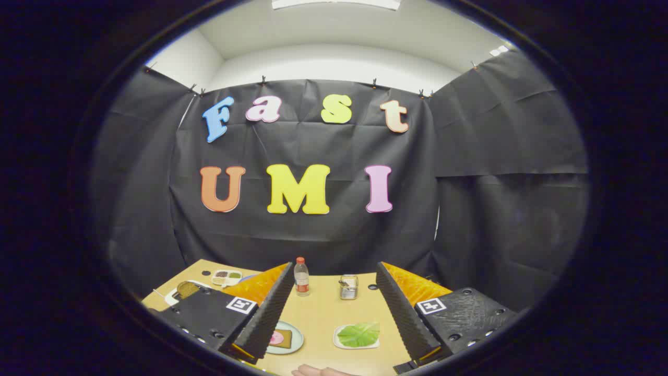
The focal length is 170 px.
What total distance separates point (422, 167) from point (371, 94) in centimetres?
66.0

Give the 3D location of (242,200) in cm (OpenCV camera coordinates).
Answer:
(-56.1, 6.1, 86.0)

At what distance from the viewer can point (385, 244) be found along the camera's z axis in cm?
98.1

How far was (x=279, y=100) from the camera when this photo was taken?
2.908 ft

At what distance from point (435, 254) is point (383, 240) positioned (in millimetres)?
395

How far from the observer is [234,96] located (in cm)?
83.3

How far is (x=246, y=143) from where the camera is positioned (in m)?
0.87

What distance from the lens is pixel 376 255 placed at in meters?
0.98

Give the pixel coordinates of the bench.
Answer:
(323, 313)

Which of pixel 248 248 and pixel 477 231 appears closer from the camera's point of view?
pixel 477 231

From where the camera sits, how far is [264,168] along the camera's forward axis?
88.6 centimetres

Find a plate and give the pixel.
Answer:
(296, 339)

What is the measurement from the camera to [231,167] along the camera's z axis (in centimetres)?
85.3

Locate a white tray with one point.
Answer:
[338, 342]

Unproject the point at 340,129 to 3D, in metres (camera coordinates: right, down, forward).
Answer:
(0.008, -0.420, 0.937)

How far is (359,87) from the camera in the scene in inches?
37.01

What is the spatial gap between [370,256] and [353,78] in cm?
140.4

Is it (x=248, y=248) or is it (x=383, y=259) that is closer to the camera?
(x=248, y=248)

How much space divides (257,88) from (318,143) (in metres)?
0.70
